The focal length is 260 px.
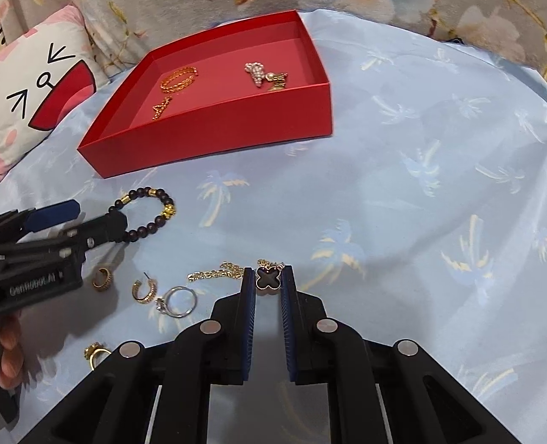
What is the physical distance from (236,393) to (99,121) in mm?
295

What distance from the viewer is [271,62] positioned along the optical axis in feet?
0.970

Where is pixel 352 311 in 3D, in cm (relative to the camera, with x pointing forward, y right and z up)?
(12.6, 4.0, -4.6)

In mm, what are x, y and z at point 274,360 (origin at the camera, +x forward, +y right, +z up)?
(116, 1, -69)

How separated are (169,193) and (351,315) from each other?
0.165 meters

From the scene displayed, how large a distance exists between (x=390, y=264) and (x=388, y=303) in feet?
0.077

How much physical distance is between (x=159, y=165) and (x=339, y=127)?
0.561 ft

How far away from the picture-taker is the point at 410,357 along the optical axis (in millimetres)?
60

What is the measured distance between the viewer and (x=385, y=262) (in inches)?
5.45

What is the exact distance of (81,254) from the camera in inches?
4.68

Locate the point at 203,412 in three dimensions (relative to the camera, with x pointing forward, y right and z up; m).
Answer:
(0.047, -0.016, -0.044)

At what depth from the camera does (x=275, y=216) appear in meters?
0.172

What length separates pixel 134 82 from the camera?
29.6 centimetres

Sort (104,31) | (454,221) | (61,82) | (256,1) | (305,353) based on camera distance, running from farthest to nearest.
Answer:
(104,31) > (61,82) > (256,1) > (454,221) > (305,353)

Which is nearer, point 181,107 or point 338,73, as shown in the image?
point 338,73

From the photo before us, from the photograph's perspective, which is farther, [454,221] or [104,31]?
[104,31]

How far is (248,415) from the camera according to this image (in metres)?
0.100

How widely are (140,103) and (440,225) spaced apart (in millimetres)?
381

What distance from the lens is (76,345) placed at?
0.422ft

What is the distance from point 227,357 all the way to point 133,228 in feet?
0.516

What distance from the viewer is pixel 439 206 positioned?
0.153 metres

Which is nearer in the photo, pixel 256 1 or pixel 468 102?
pixel 468 102

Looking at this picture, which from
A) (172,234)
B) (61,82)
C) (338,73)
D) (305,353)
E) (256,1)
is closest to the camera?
(305,353)
